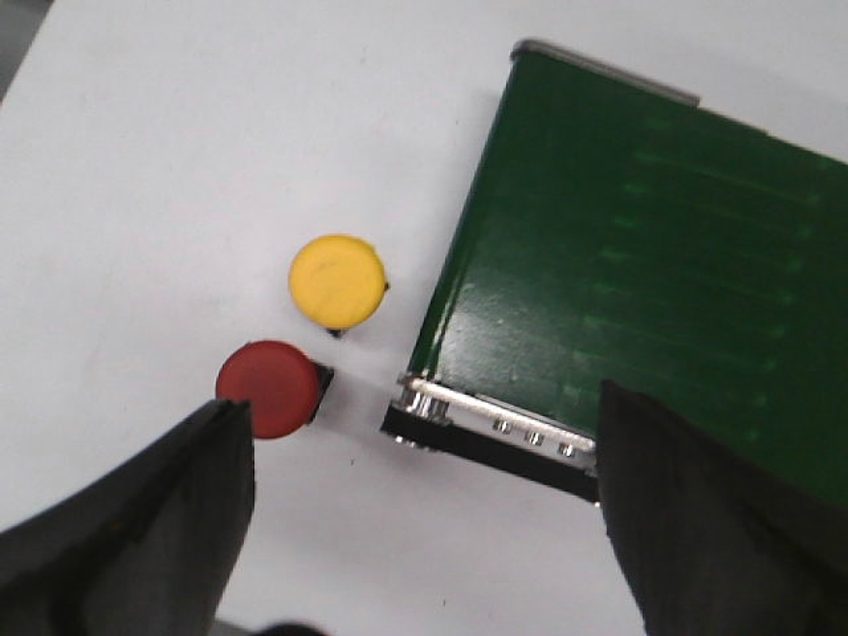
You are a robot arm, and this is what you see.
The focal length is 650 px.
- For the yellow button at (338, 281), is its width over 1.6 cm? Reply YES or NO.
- YES.
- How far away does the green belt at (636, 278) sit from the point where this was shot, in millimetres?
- ~271 mm.
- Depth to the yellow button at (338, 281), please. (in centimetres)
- ~26 cm.
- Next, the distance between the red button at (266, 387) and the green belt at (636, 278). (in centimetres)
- ~16 cm.
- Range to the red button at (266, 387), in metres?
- ~0.25 m.
